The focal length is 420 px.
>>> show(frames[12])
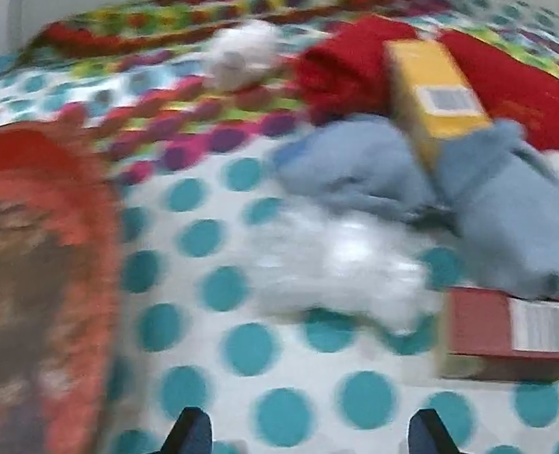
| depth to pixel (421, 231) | 20.0 cm |
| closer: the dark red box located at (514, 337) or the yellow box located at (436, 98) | the dark red box |
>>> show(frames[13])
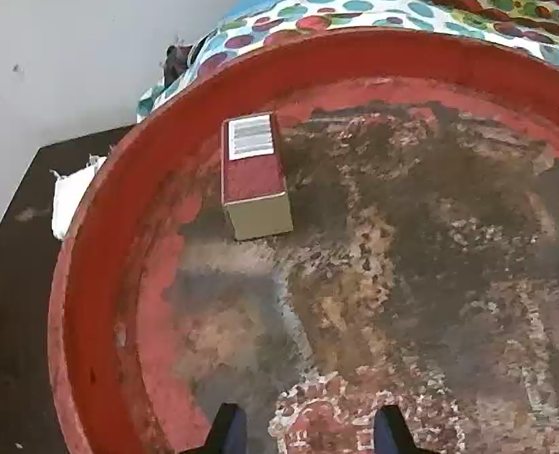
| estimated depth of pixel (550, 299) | 16.1 cm |
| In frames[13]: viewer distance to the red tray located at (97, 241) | 19.1 cm |
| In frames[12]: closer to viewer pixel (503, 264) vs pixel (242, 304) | pixel (503, 264) |
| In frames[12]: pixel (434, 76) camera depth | 19.5 cm |
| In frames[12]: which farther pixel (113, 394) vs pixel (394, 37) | pixel (394, 37) |
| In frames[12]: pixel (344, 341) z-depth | 17.0 cm |
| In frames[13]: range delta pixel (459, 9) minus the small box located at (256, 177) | 14.6 cm |
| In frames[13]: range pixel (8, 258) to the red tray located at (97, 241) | 36.4 cm |
